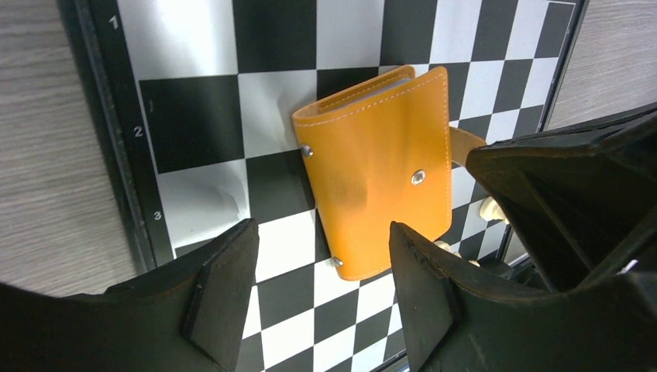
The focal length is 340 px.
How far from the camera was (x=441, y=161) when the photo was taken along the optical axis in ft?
0.594

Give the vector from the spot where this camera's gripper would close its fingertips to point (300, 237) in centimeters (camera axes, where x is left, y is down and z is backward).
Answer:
(1.2, 0.9, -3.2)

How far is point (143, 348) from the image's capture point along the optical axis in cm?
5.8

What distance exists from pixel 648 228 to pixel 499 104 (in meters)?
0.161

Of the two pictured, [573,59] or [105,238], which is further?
[573,59]

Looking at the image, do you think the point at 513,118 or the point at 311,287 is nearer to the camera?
the point at 311,287

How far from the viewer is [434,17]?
17.1cm

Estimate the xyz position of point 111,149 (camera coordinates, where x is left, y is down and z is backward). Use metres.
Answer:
(0.076, -0.013, -0.116)

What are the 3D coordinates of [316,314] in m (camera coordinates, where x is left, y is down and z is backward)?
(0.008, 0.082, -0.215)

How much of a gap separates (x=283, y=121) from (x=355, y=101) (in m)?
0.033

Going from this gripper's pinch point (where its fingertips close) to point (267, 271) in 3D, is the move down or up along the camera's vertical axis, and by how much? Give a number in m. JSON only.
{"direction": "down", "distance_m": 0.027}

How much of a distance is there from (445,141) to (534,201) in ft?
0.175

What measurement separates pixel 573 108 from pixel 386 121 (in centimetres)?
30.1

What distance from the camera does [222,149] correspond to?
13.9cm

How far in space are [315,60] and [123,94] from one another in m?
0.076

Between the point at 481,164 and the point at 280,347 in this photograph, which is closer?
the point at 481,164

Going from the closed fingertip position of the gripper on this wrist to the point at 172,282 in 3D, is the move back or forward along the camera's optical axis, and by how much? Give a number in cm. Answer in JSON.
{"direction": "back", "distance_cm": 7.0}

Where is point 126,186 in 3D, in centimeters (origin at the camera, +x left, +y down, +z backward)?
(7.5, 0.0, -12.3)

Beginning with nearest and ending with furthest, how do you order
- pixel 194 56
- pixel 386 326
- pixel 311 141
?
pixel 194 56, pixel 311 141, pixel 386 326

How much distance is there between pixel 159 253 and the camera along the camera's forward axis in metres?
0.142

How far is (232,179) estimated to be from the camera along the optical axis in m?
0.147

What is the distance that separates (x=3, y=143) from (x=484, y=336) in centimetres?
15.9

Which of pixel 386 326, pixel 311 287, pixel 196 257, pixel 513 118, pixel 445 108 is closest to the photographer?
pixel 196 257

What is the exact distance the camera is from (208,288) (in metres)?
0.087

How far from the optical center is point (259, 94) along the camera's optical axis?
138 mm

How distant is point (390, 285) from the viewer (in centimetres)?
24.9

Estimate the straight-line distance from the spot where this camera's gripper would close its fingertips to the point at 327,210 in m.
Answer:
0.019
